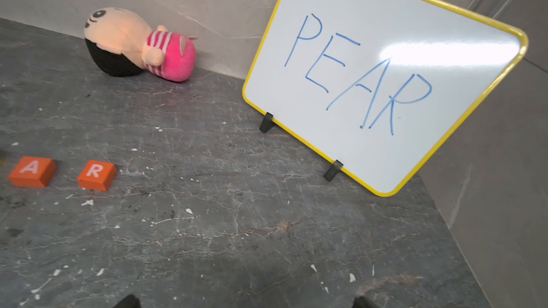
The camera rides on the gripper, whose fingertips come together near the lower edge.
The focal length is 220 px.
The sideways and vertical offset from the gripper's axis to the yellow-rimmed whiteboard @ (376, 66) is 16.7 cm right and 8.7 cm up.
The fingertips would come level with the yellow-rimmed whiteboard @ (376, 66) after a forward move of 26.3 cm.
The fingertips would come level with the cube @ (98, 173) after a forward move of 16.8 cm.
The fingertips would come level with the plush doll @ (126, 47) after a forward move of 34.2 cm.
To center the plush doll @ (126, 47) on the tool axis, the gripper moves 20.4 cm left and 11.2 cm up.
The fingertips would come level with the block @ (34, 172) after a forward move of 15.4 cm.
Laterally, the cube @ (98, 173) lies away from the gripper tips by 18.0 cm left.
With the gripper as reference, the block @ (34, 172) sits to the left.
